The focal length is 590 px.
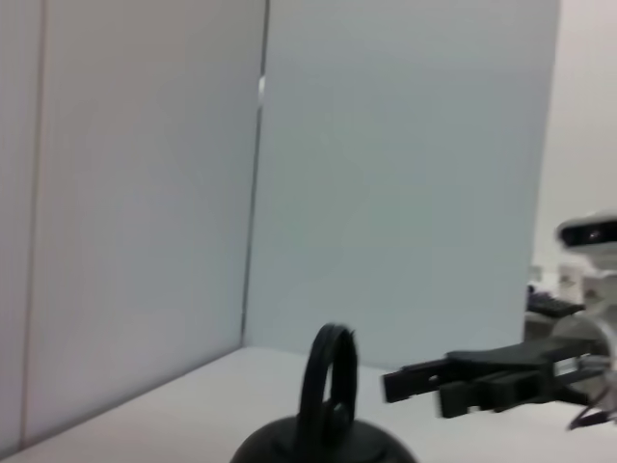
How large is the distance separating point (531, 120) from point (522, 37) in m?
0.105

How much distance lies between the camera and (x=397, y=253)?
0.825 metres

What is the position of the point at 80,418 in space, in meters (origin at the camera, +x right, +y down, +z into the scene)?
(-0.224, 0.187, 0.601)

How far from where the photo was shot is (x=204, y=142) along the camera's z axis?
75.4 cm

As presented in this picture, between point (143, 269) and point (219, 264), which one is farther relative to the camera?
point (219, 264)

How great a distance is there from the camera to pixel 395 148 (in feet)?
2.679

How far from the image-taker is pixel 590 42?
1993mm

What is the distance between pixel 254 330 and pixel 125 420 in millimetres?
333

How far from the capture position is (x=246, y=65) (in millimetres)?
834

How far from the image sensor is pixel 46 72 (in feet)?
1.674

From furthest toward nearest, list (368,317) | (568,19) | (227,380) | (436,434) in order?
(568,19) > (368,317) > (227,380) > (436,434)

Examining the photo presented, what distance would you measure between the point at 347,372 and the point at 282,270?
1.681ft

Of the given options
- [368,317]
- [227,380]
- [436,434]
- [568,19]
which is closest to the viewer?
[436,434]

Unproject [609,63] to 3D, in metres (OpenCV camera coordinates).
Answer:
(1.029, -0.571, 1.981)

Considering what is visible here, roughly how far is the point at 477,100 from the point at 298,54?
10.52 inches

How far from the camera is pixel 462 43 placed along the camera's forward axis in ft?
2.546

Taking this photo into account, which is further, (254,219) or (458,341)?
(254,219)

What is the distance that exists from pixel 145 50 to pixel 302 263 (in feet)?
1.267

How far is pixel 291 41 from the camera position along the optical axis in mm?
867

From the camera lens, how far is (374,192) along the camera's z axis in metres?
0.832

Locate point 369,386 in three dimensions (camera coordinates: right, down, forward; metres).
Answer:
(0.087, 0.196, 0.755)

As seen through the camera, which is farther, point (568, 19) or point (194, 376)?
point (568, 19)

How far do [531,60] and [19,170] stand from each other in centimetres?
60.5
